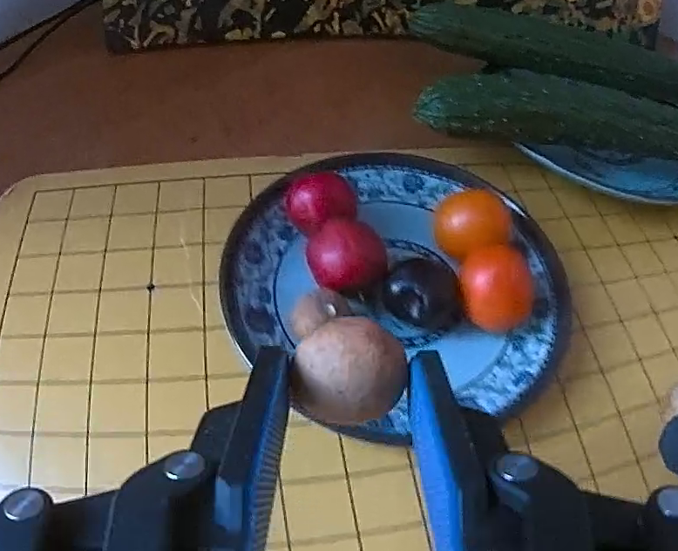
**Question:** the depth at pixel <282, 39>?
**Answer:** Roughly 36.7 cm

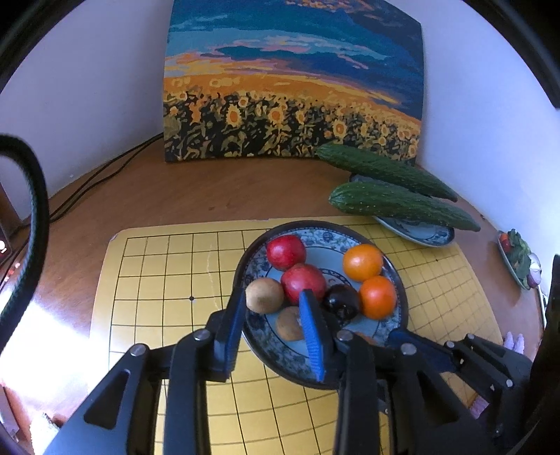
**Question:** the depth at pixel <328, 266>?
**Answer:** Roughly 18.6 cm

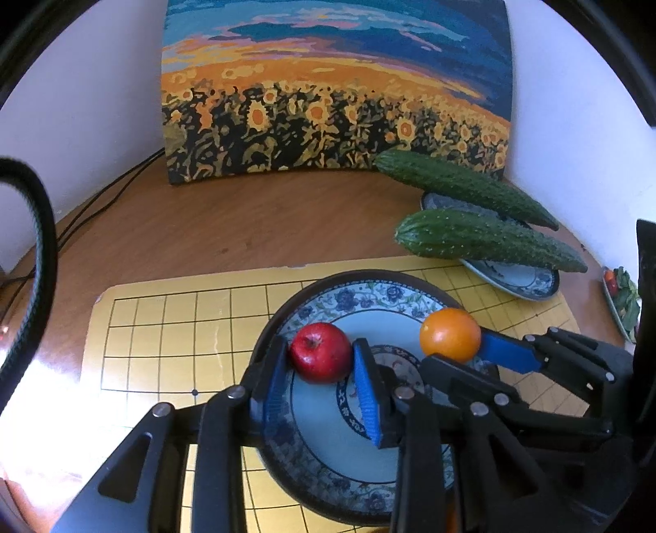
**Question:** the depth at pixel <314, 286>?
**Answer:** Roughly 14.6 cm

